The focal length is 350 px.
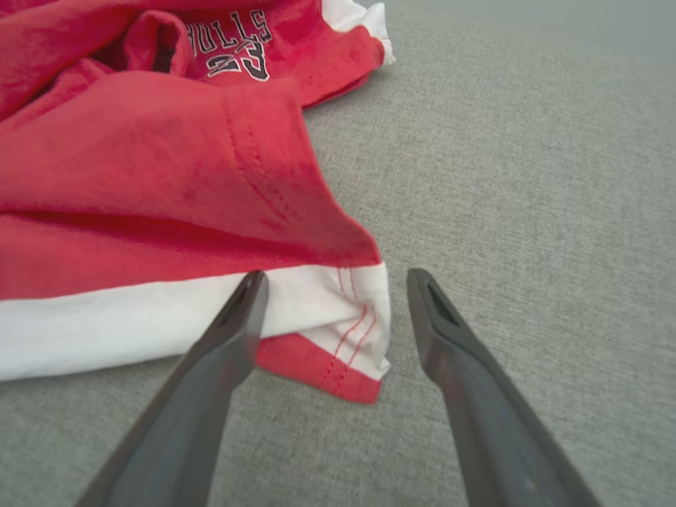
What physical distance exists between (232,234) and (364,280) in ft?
0.149

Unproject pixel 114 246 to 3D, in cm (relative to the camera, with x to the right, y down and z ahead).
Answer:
(-7.5, -0.2, 11.3)

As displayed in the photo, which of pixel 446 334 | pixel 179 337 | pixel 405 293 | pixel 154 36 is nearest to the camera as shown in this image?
pixel 446 334

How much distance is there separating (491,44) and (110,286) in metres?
0.276

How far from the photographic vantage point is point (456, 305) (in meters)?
0.123

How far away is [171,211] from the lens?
0.334 ft

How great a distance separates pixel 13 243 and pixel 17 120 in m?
0.064

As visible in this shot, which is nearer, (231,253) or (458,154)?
(231,253)

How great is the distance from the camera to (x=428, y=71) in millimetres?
209

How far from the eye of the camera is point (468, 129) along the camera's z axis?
178mm

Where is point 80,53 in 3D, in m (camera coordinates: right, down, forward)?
(-0.112, -0.087, 0.143)

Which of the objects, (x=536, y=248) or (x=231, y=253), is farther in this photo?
(x=536, y=248)

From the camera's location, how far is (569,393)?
0.111m

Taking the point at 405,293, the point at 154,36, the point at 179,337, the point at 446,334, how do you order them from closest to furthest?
the point at 446,334, the point at 179,337, the point at 405,293, the point at 154,36

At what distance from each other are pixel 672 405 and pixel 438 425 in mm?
78

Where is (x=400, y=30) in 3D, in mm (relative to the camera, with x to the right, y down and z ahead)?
(44, -158, 245)

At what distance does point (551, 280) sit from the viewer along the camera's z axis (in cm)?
13.2

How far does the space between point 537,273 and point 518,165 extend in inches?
2.36

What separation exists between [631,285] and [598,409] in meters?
0.054

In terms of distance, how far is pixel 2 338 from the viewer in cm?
10.1

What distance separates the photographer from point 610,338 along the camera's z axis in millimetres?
122

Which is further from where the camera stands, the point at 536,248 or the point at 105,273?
the point at 536,248

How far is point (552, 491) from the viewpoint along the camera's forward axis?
0.052 meters
